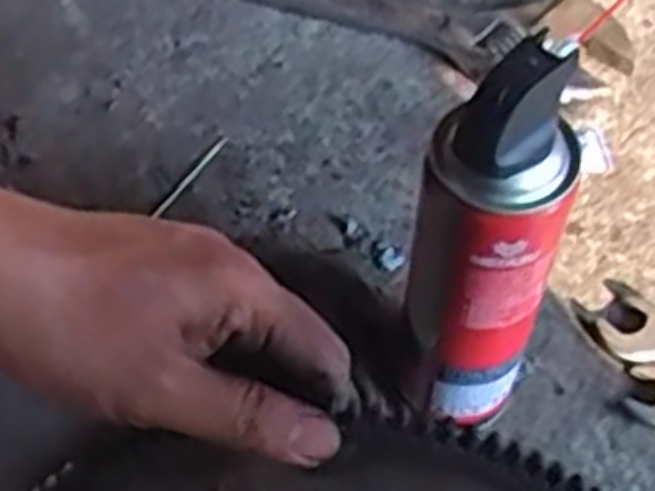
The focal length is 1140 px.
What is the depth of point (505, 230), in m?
0.482
